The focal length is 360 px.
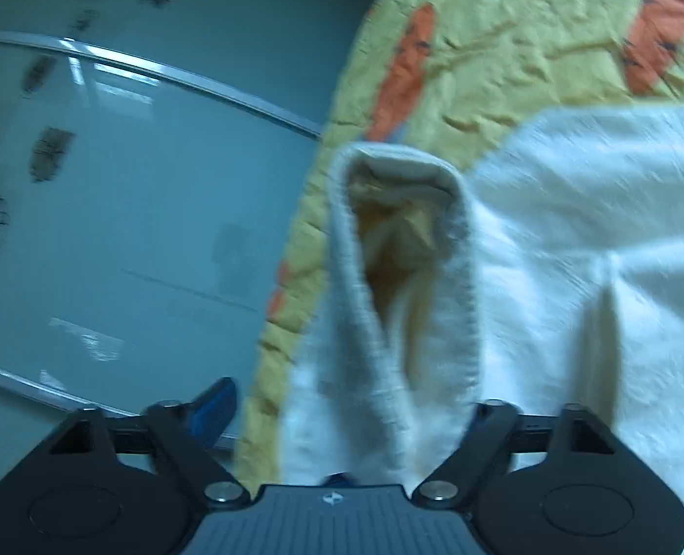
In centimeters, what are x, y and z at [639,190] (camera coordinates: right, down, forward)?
(10.0, -3.1, 9.0)

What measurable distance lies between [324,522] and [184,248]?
2.483 feet

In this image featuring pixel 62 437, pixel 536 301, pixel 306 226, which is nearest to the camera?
pixel 62 437

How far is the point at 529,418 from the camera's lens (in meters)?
0.08

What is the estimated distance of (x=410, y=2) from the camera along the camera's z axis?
1.189ft

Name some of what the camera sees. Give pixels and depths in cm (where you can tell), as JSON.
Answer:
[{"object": "pants", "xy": [463, 274]}, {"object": "pale sliding wardrobe door", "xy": [116, 190], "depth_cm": 65.5}]

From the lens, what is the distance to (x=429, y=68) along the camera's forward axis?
0.27 meters

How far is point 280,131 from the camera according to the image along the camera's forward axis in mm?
835

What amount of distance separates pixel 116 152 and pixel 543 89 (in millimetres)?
802

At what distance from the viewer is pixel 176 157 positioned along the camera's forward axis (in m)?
0.72

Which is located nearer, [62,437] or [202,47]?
[62,437]

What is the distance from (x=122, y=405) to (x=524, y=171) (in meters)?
0.81

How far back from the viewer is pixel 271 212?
0.81 m

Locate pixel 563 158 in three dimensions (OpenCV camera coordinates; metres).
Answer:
(0.088, -0.049, 0.120)

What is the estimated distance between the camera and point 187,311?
2.350ft

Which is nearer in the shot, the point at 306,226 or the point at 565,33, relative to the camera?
the point at 565,33

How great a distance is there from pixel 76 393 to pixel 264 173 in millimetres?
651

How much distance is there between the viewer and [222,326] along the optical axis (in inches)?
29.50
